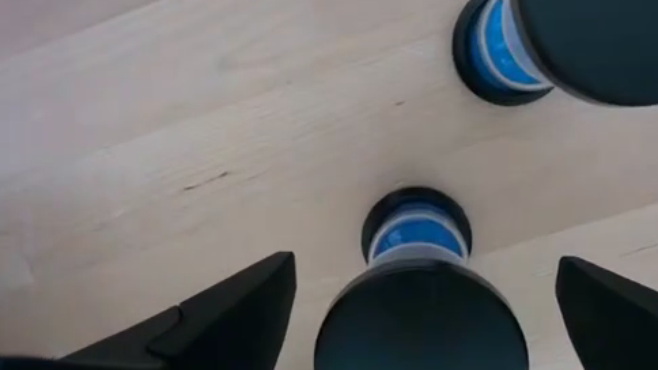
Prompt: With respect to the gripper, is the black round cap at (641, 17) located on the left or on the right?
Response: right

